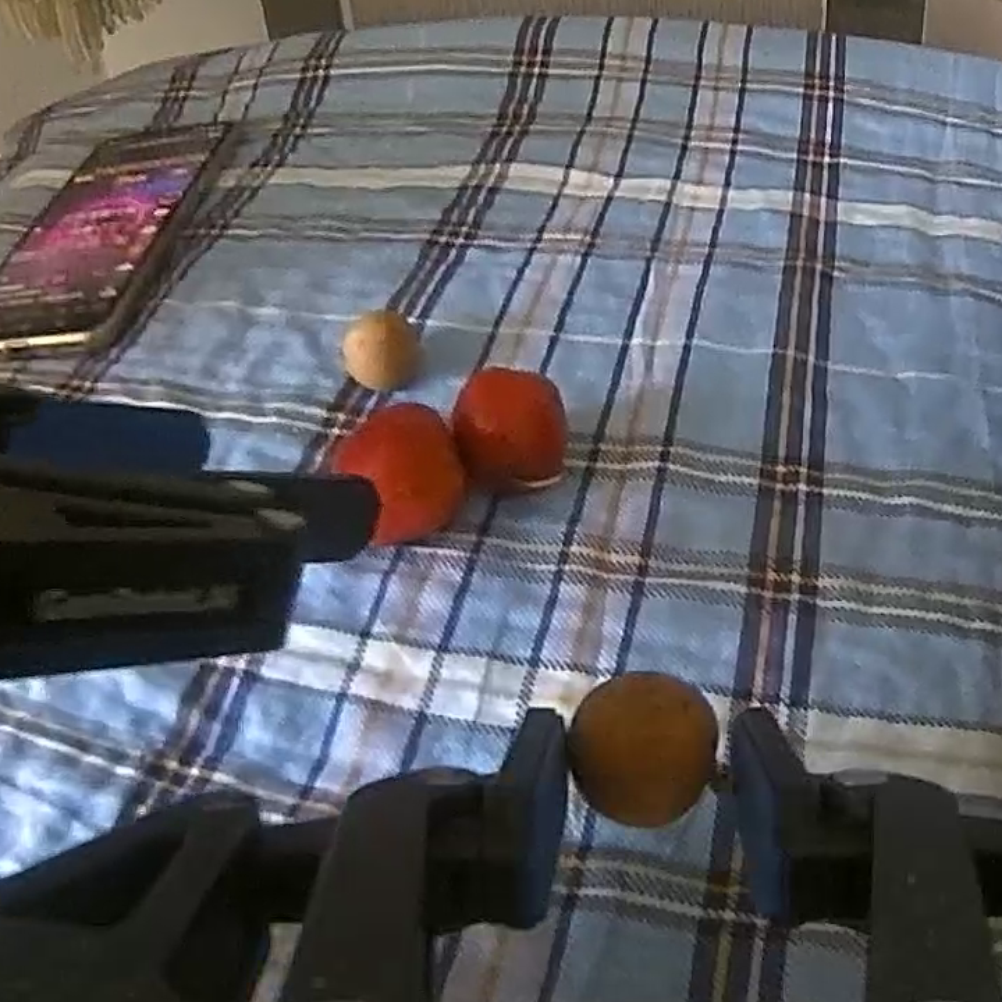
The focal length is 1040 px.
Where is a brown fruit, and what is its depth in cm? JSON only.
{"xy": [643, 770], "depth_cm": 13.6}
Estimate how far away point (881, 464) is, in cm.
27.1
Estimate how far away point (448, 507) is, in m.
0.246
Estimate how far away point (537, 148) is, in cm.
39.7
